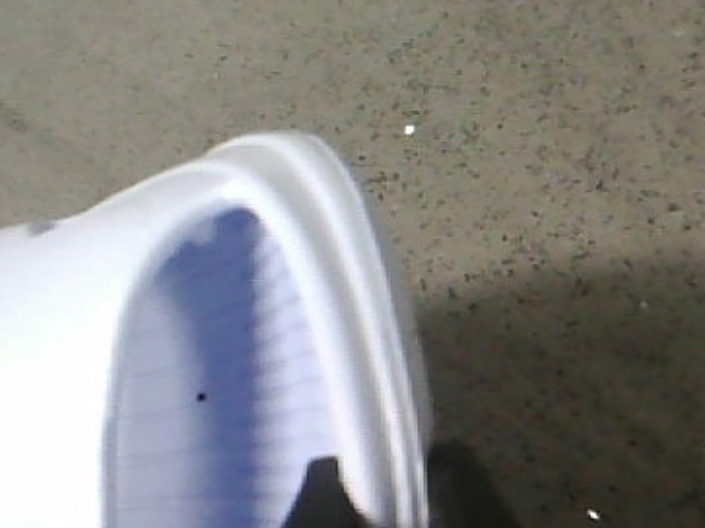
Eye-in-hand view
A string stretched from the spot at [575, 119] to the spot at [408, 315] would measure 23.3 cm.
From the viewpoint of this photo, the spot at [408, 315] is 11.4 cm away.
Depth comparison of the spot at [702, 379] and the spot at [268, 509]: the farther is the spot at [702, 379].
